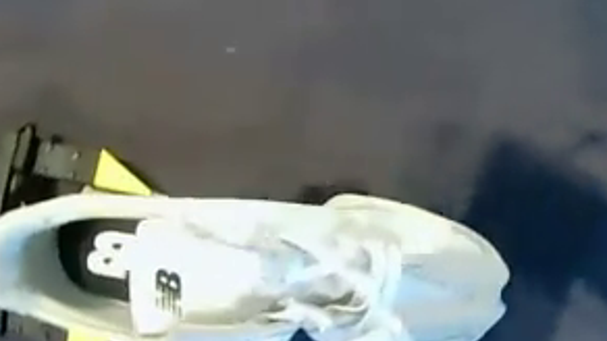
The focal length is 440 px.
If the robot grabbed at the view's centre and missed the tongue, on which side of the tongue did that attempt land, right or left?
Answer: right
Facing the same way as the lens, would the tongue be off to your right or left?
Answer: left
